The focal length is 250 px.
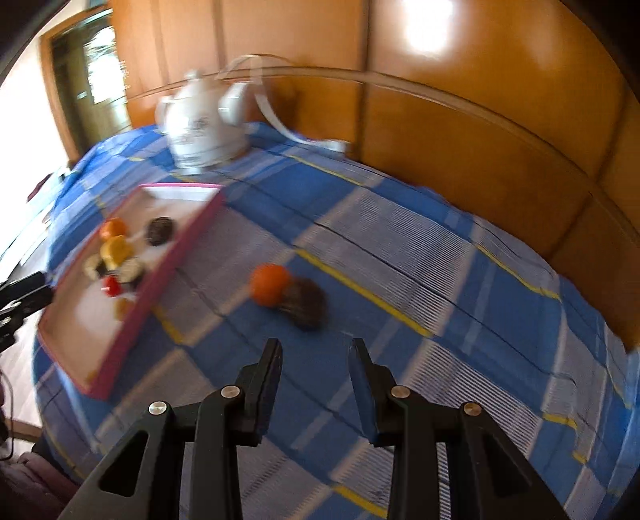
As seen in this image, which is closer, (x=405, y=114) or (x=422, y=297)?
(x=422, y=297)

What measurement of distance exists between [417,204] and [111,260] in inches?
16.65

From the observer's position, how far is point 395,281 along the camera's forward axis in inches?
9.66

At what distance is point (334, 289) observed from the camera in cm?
24.1

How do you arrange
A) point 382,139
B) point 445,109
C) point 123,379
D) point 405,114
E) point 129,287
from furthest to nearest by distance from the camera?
point 382,139, point 405,114, point 445,109, point 129,287, point 123,379

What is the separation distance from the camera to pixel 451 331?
0.21 metres

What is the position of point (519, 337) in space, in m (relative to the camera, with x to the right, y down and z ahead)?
(0.228, 0.065, 0.198)

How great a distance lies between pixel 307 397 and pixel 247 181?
31.2cm

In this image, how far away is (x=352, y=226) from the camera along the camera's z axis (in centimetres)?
29.2

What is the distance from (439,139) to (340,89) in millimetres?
185

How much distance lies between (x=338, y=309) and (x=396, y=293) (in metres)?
0.06

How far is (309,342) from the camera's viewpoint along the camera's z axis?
0.21 m

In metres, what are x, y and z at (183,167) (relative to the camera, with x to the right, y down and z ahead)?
(-0.249, -0.212, 0.381)

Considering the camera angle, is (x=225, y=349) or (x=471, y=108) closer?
(x=225, y=349)

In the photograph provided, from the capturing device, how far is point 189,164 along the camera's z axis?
371mm

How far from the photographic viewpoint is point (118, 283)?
0.22 m

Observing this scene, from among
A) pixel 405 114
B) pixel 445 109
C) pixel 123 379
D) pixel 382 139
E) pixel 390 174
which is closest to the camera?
pixel 123 379

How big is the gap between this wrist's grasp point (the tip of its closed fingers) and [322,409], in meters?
0.08

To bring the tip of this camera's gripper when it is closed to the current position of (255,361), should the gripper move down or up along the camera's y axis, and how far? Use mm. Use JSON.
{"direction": "down", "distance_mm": 33}

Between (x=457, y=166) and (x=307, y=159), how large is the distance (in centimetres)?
24.9

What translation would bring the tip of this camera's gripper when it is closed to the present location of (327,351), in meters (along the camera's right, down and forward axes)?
(0.010, 0.025, 0.075)

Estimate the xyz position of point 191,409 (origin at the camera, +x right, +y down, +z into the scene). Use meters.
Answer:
(-0.044, 0.046, 0.070)

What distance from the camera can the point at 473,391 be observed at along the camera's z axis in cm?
17.4

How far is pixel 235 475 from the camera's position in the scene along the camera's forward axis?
0.152 ft

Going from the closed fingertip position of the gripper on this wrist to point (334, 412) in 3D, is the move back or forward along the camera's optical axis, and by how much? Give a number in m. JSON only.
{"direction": "forward", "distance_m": 0.044}

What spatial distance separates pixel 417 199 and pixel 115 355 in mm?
419
